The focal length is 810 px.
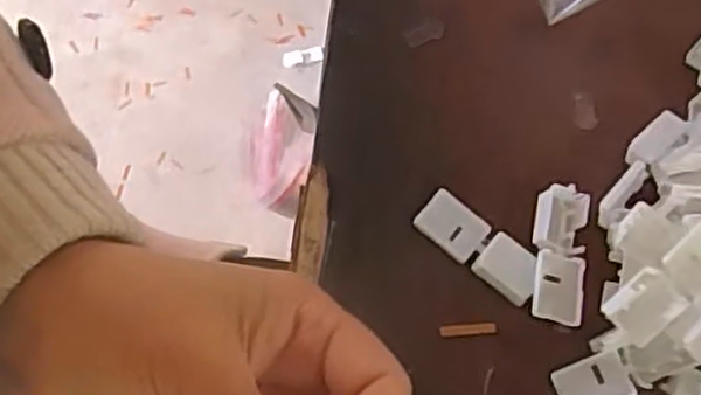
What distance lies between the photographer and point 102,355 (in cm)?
23.3

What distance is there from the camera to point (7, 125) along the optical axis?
0.284m

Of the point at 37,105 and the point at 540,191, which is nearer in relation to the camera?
the point at 37,105

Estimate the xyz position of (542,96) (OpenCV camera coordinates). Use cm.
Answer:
(8.6, -4.5, 36.2)

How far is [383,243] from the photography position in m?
0.337

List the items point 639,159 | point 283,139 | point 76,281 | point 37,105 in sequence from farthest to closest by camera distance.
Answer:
point 283,139
point 639,159
point 37,105
point 76,281

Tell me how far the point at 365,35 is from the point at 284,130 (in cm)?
40.1

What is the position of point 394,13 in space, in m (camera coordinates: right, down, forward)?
(0.020, -0.084, 0.370)

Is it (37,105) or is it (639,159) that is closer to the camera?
(37,105)

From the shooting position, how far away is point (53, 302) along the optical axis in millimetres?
247

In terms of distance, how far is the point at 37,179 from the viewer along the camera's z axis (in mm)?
270

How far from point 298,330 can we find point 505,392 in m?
0.109

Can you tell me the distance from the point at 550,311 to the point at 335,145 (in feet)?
0.364

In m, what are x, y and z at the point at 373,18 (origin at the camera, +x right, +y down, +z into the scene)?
(0.010, -0.082, 0.368)

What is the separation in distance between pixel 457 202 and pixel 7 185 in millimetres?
173

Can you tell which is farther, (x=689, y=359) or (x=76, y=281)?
(x=689, y=359)

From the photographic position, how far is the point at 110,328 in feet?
0.768

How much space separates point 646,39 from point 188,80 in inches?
33.29

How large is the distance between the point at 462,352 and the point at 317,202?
8.4 centimetres

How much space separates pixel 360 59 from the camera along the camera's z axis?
1.188ft

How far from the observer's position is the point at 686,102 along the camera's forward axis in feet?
1.179

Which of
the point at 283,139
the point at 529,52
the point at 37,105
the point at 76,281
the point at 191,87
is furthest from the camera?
the point at 191,87

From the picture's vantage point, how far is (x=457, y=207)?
1.113 feet
